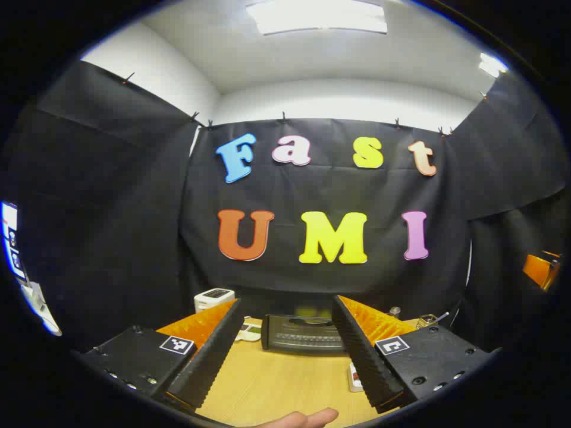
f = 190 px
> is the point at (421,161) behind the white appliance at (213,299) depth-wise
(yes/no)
Yes.
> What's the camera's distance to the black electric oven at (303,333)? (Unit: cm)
Close to 48.6 cm.
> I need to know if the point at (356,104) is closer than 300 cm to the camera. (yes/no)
Yes.
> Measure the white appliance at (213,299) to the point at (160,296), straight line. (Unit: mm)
Somewhere around 420 mm.
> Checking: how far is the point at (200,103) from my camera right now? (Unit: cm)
That's 176.5 cm.
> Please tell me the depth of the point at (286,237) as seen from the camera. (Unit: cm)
I'd estimate 91.1 cm.
